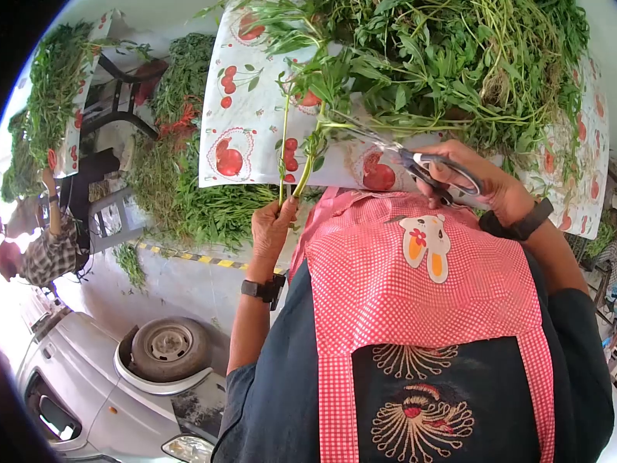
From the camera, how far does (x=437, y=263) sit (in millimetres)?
196

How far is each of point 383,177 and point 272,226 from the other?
22.1 cm

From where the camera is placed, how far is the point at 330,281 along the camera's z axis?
196mm

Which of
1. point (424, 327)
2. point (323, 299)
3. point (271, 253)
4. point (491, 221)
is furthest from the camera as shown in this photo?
point (271, 253)

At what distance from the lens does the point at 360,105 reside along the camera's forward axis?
0.381 m

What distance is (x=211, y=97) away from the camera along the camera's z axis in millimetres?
415

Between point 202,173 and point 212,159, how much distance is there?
4.5 cm

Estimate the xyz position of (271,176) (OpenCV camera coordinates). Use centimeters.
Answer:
(-7.4, -10.6, 45.3)

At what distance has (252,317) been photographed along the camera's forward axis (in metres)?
0.346

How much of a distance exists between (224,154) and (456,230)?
43.3 cm

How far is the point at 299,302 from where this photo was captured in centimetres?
20.3

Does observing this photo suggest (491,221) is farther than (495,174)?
Yes

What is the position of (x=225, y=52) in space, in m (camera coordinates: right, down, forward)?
(-0.192, -0.371, 0.372)

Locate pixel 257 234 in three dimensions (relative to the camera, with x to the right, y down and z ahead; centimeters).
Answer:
(-8.6, 0.5, 39.4)

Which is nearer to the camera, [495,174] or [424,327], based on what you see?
[424,327]

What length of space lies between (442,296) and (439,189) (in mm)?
161

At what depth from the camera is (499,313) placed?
0.136m

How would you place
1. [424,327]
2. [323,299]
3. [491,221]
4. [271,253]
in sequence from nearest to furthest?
[424,327] < [323,299] < [491,221] < [271,253]

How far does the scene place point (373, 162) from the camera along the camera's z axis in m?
0.413

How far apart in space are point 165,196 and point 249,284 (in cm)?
115.5

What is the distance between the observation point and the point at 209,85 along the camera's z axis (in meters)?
0.409

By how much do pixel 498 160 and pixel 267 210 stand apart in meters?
0.484

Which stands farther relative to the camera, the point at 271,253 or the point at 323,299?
the point at 271,253
